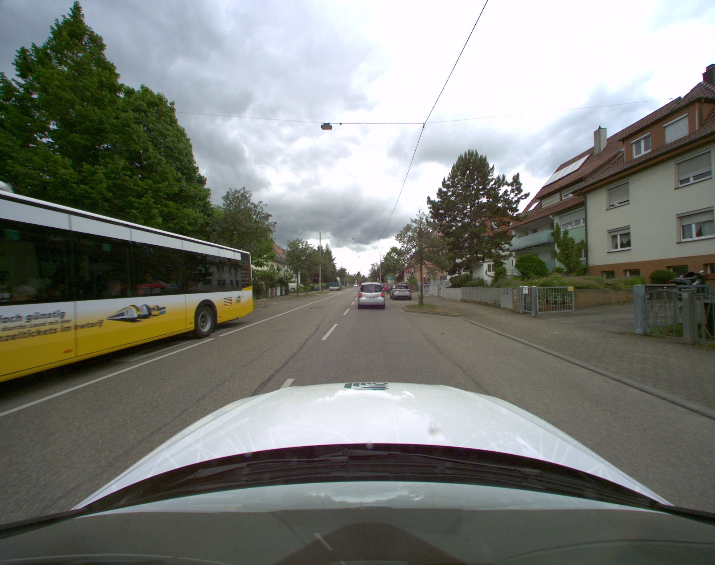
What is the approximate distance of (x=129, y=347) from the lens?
17.6 ft

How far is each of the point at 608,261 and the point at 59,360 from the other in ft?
84.5

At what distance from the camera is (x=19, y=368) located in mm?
3677

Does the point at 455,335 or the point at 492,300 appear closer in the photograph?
the point at 455,335

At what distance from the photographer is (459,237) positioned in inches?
840

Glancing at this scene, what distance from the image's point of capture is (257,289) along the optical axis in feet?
37.8

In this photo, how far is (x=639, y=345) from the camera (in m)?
5.94

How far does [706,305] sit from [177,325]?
11944mm

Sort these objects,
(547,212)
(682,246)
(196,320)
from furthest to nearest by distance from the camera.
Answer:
(547,212), (682,246), (196,320)

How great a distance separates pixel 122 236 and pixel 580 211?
28.3 m

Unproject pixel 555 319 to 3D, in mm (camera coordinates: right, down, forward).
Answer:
(7151, 1424, 9897)

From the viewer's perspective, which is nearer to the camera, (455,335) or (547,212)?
(455,335)

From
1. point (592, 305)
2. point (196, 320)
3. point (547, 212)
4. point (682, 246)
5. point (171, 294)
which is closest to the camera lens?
point (171, 294)

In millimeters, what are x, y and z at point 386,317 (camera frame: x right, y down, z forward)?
(1081, 1628, 11996)

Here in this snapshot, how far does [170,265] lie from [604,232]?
83.1 ft

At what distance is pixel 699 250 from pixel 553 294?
8437 mm

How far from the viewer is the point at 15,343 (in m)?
3.65

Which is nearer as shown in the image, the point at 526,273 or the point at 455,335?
the point at 455,335

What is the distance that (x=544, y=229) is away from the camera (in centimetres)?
2666

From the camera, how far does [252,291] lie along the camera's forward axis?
11041mm

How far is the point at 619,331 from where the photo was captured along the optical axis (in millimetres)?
7453

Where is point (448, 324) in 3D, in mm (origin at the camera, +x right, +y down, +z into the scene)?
(3191, 1600, 9863)

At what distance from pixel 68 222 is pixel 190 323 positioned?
3.52 m
